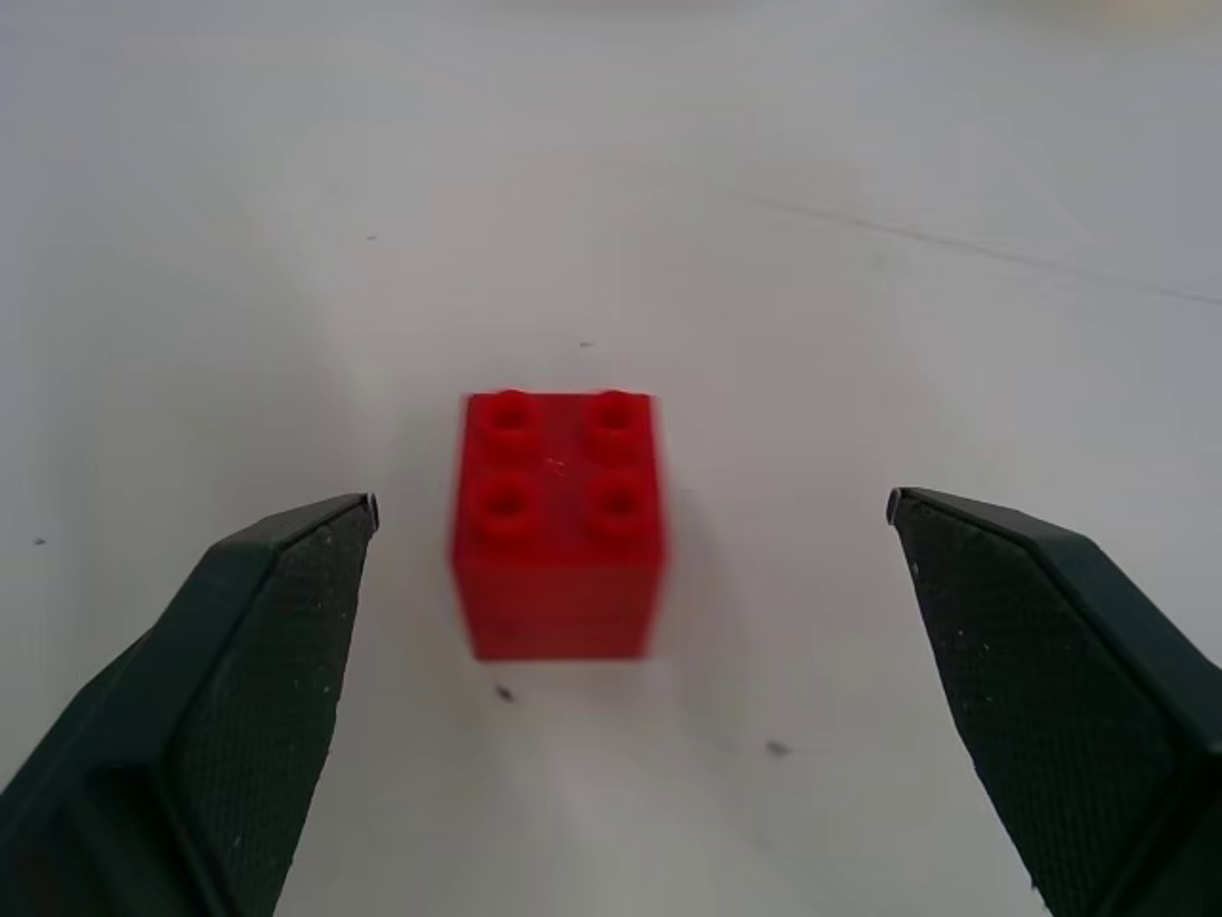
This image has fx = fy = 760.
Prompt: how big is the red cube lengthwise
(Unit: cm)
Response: 4.7 centimeters

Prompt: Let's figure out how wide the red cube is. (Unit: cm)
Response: 3.1 centimeters

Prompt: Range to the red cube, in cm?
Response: 11.3 centimeters

